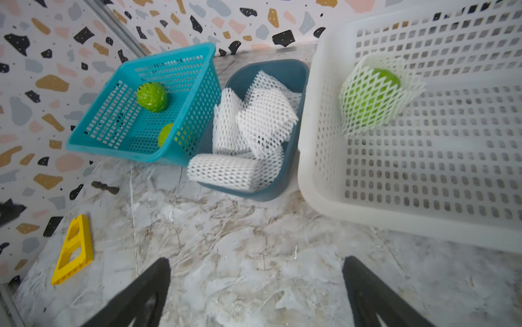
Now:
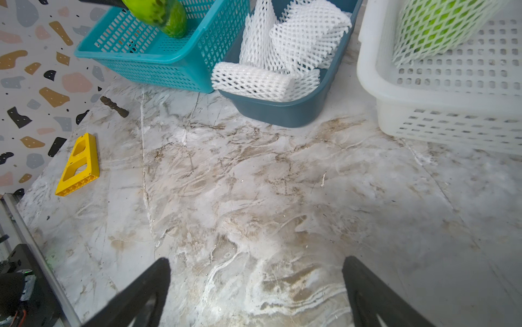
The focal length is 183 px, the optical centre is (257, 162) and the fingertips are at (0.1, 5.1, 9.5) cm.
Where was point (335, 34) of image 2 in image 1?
[286, 127]
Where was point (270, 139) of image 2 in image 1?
[247, 212]
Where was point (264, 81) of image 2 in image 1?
[233, 172]
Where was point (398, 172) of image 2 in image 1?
[357, 241]
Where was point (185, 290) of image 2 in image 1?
out of view
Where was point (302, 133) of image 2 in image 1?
[274, 205]
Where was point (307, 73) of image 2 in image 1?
[272, 151]
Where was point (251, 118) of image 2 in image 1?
[228, 193]
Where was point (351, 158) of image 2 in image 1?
[317, 228]
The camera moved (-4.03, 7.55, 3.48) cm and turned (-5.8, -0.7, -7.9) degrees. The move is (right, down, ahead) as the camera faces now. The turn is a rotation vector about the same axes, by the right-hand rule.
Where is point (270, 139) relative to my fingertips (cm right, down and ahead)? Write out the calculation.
Match in image 1: (247, 212)
Lens distortion: small, but non-square pixels can throw off triangulation
Depth ≈ 27.5 cm
Right of the camera ≈ 1.9 cm
Down from the camera ≈ -3.2 cm
Offset = (right, down, depth) - fingertips = (1.9, -3.2, 27.5) - (0.1, 5.1, 9.5) = (1.8, -8.3, 18.0) cm
If I closed now, would that point be between the fingertips? no
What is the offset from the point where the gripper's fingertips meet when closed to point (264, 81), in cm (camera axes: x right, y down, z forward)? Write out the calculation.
Match in image 1: (233, 172)
Lens distortion: small, but non-square pixels can throw off triangulation
Depth ≈ 22.4 cm
Right of the camera ≈ 0.9 cm
Down from the camera ≈ -9.3 cm
Offset = (right, down, depth) - fingertips = (0.9, -9.3, 22.4) - (0.1, 5.1, 9.5) = (0.8, -14.4, 12.9) cm
If I closed now, would that point be between the fingertips? no
